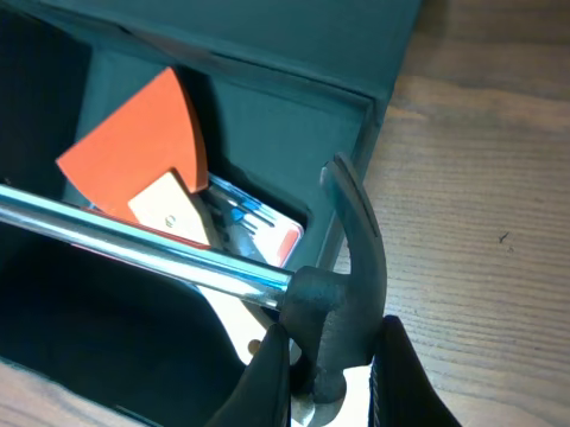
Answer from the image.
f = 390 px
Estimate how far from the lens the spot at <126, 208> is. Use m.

0.236 meters

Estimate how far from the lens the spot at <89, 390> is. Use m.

0.211 meters

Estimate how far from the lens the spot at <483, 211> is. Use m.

0.223 meters

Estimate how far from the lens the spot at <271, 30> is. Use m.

0.161 meters

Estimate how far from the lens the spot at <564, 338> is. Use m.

0.221 meters

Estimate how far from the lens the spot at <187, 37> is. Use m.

0.164 meters

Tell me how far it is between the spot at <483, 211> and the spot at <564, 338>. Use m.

0.091 meters

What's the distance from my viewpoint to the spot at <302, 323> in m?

0.083 meters

